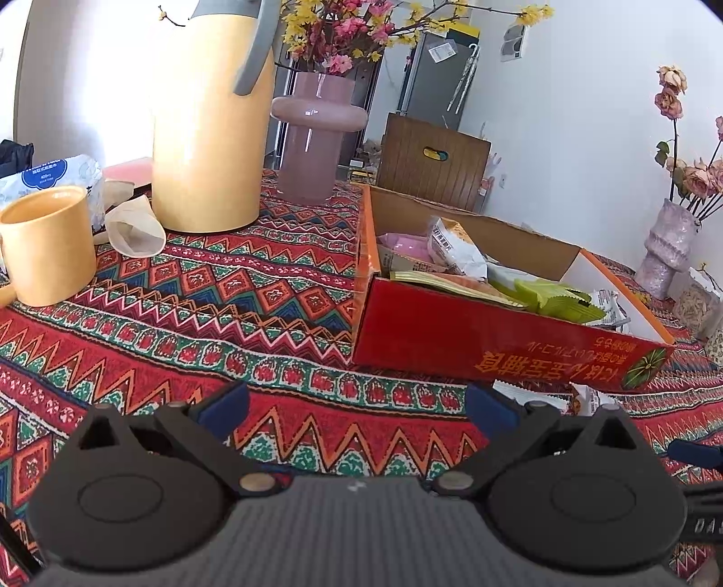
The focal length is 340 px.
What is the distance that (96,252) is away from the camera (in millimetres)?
266

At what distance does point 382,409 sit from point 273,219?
299 millimetres

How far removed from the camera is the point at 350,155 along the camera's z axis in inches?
155.94

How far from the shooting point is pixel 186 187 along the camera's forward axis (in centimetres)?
30.6

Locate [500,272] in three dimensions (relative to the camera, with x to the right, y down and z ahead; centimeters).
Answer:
(11.5, -2.2, 25.5)

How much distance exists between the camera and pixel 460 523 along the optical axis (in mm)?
46

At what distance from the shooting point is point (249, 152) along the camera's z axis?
1.066 feet

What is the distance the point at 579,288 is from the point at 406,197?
27.1cm

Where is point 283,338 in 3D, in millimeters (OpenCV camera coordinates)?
(-52, 26, 232)

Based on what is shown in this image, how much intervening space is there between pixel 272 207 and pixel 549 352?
38.5 centimetres

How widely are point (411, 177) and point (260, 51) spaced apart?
39.15 inches

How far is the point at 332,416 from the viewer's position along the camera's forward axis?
186 mm

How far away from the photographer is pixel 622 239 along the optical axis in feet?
2.87

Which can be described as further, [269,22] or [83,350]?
[269,22]

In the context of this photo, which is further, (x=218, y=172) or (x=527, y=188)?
(x=527, y=188)

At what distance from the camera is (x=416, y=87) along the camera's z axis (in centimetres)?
254.5

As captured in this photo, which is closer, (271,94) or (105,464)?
(105,464)

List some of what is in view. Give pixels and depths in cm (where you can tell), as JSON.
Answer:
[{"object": "crumpled paper cup", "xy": [135, 227], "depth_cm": 28.0}, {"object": "red cardboard box", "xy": [497, 334], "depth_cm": 20.4}, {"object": "tall yellow thermos", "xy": [208, 117], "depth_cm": 27.2}, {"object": "yellow mug", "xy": [49, 248]}]
